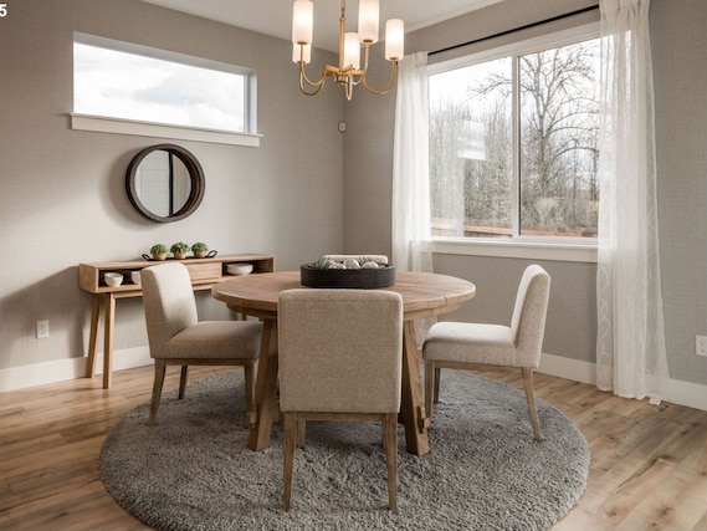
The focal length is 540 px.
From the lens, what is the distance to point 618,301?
318 centimetres

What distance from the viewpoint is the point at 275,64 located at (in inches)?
177

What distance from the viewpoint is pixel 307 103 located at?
4.74m

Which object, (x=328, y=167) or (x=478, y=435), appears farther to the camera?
(x=328, y=167)

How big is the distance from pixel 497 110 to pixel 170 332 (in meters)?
2.86

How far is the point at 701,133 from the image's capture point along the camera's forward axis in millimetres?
2932

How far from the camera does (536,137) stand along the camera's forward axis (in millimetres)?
3807

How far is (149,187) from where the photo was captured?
12.7 ft

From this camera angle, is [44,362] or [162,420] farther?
[44,362]

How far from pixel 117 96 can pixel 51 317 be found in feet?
5.22

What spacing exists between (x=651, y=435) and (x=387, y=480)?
1.41 metres

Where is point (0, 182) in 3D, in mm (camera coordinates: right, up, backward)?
(-2145, 506, -3247)

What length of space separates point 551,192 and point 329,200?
2.02 m

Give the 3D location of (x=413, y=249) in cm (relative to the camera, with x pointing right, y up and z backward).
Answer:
(48, 13, -432)

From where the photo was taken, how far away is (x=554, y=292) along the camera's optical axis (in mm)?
3637

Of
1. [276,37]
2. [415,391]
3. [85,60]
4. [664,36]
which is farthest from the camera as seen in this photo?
[276,37]

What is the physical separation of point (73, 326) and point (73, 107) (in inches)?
56.7

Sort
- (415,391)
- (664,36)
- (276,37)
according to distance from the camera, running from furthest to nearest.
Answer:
(276,37), (664,36), (415,391)

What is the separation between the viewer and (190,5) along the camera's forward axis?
3.85 metres

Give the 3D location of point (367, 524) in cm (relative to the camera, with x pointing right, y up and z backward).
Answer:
(5, -87, -182)

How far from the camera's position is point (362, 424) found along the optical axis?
8.76 ft

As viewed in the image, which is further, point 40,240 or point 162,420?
point 40,240

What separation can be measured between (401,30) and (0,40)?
2.45 metres
